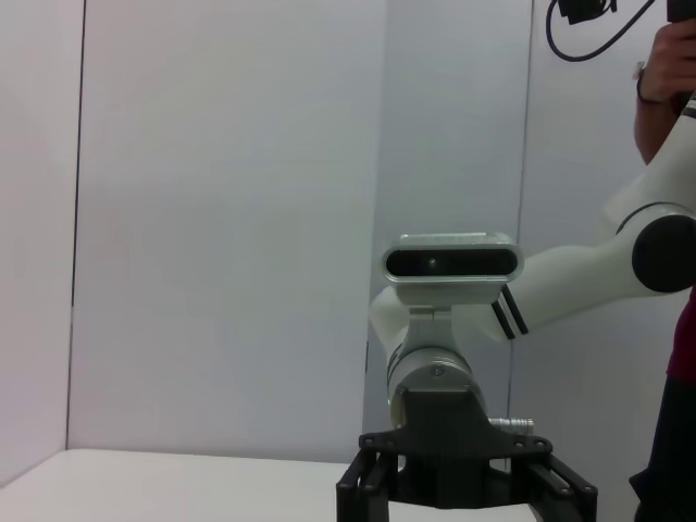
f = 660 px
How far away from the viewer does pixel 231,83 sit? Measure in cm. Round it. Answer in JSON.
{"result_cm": 84}

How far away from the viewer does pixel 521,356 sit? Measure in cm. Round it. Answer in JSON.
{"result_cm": 140}

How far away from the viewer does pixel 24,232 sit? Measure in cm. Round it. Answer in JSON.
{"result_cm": 72}

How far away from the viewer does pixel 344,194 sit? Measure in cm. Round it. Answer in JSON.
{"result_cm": 83}

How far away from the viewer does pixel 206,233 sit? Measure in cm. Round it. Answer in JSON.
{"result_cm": 83}

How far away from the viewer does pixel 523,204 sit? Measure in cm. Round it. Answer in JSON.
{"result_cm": 139}

